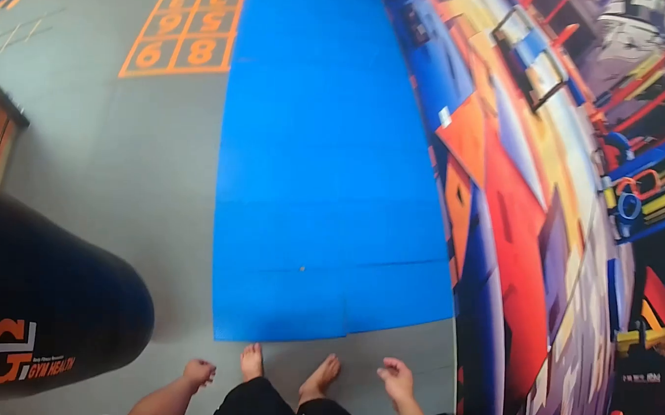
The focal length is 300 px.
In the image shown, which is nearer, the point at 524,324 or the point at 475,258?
the point at 524,324

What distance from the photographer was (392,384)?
22.56 inches

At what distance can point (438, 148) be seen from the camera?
1.702 metres

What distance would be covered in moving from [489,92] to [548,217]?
0.675m

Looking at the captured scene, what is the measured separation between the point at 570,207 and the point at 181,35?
8.069 ft

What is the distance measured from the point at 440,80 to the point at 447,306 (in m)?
1.322

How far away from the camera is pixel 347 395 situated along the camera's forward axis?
45.49 inches

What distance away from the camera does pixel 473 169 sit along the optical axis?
1.413 metres

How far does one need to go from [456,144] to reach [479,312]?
89.0 cm

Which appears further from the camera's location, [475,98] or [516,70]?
[475,98]

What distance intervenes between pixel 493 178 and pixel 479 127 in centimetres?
27.5

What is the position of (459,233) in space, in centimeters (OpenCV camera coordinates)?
(68.1, 13.6, 150.6)

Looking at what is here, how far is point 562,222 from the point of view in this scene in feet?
2.809

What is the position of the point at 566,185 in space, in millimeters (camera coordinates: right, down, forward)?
(849, -81, 841)

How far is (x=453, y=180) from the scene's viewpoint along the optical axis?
1582mm

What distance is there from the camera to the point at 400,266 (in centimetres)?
149.4

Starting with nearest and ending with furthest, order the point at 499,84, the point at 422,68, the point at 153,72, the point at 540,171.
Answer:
the point at 540,171
the point at 499,84
the point at 153,72
the point at 422,68

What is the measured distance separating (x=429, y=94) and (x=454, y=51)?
0.367 metres

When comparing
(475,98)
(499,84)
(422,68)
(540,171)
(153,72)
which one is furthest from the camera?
(422,68)

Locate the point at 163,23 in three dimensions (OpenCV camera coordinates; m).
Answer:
(-1.286, -1.456, 1.748)

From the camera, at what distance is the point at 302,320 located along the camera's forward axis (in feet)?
4.369

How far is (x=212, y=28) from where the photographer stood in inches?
72.02

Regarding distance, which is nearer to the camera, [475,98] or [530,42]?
[530,42]
